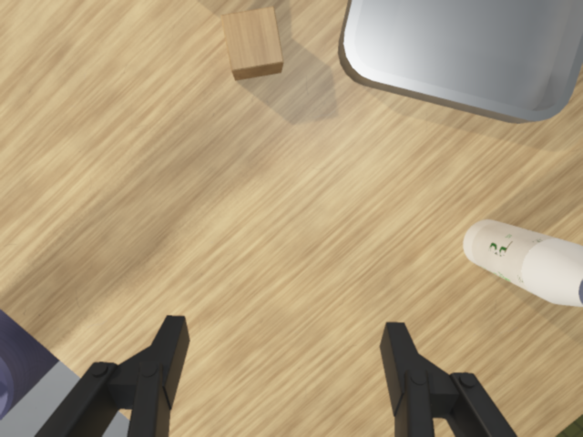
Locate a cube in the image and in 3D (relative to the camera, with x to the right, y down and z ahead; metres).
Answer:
(253, 43), at (-0.027, -0.124, 0.276)

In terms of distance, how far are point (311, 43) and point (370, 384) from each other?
309mm

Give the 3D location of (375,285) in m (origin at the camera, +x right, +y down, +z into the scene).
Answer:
(0.076, 0.061, 0.352)

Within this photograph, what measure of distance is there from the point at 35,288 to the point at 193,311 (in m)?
0.134

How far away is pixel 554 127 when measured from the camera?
13.40 inches

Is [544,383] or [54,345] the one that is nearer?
[54,345]

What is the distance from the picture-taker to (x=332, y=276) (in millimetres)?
348

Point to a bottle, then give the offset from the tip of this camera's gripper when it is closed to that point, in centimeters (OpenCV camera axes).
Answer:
(528, 260), offset (16.5, -1.3, 12.4)

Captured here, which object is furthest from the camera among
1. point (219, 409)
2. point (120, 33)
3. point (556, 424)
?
point (556, 424)

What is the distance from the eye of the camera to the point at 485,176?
1.125 feet

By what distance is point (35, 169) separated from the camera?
0.315 meters

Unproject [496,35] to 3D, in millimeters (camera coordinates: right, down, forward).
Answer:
(169, -151, 321)

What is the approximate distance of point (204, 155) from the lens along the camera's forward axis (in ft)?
1.059

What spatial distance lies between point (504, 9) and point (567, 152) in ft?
0.445

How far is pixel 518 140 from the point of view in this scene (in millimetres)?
340

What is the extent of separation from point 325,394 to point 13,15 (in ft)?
1.341

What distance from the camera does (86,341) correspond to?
0.341 m

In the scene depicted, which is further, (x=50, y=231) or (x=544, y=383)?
(x=544, y=383)

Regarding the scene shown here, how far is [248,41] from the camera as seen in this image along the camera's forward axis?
0.275 meters
